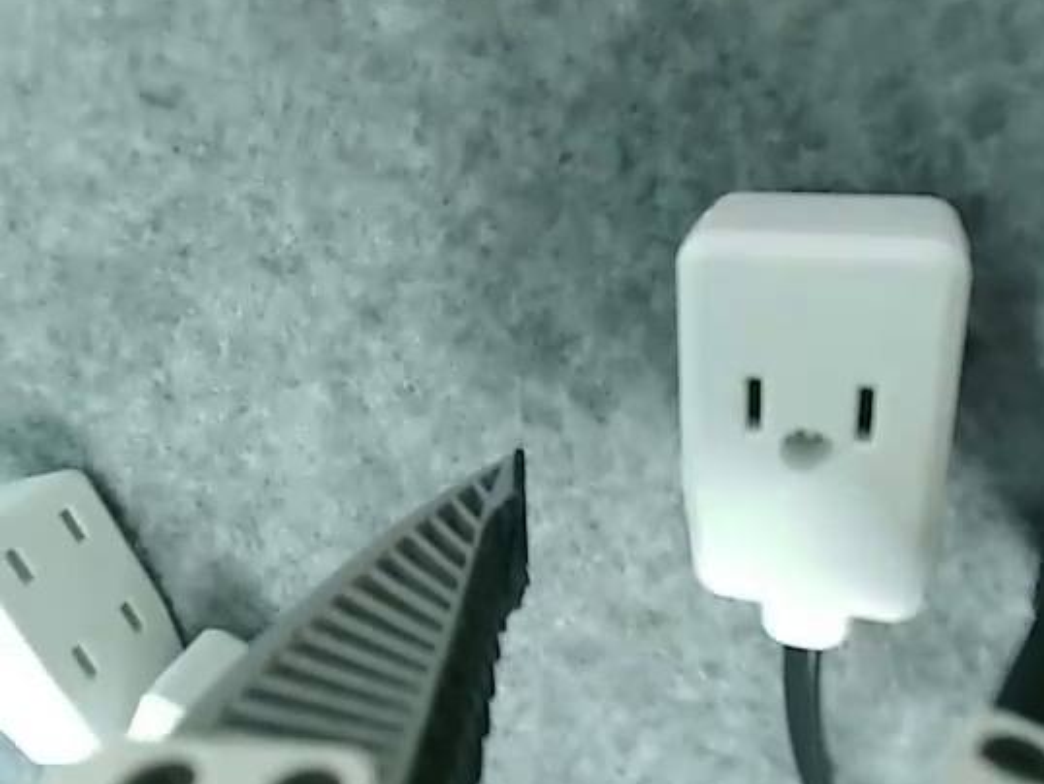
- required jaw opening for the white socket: 30 millimetres.
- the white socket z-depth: 95 millimetres.
